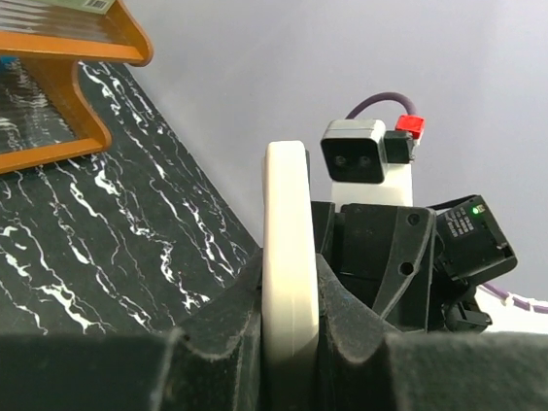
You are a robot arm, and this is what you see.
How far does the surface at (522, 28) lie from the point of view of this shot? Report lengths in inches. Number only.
24.0

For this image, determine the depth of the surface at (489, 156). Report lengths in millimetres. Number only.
675

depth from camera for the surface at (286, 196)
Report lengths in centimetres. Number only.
10.9

